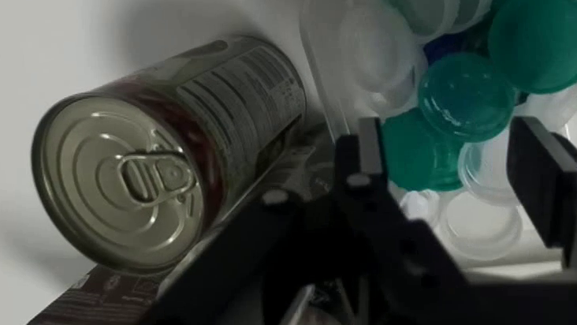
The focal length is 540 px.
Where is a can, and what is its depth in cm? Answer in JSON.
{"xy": [155, 146], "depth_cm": 19.2}
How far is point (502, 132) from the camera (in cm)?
25.0
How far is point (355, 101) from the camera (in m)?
0.277
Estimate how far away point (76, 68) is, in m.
0.327
